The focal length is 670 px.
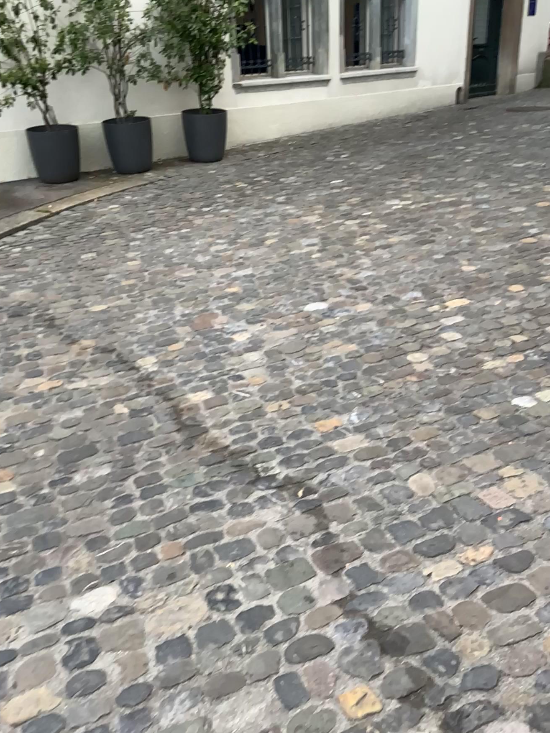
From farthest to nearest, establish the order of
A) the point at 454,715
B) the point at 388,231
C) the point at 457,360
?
1. the point at 388,231
2. the point at 457,360
3. the point at 454,715

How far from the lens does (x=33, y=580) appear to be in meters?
1.99

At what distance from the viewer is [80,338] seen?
360cm

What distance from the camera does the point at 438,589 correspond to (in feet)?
6.02

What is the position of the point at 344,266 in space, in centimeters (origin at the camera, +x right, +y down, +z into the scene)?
(44, -64, 428)

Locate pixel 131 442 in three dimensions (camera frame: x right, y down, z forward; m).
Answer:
(-0.57, 0.30, 2.65)

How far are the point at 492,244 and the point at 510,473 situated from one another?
265 centimetres

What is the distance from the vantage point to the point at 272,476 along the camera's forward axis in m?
2.36

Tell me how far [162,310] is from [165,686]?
2.51 meters

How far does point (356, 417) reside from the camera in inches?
105

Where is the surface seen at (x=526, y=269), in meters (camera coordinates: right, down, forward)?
(1.48, -0.57, 3.95)

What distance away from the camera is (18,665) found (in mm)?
1712

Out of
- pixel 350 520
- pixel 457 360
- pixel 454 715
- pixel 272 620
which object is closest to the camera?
pixel 454 715

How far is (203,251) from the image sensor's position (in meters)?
4.83

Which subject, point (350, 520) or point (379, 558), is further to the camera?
point (350, 520)

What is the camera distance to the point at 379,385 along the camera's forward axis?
2874 mm

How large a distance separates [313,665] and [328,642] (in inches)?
3.0

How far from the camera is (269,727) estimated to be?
1.51 meters

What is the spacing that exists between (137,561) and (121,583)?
92 mm

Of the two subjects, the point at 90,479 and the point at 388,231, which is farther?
the point at 388,231

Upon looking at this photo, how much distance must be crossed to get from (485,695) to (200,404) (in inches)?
65.1

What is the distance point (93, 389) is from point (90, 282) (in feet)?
5.05

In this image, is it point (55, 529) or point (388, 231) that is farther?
point (388, 231)
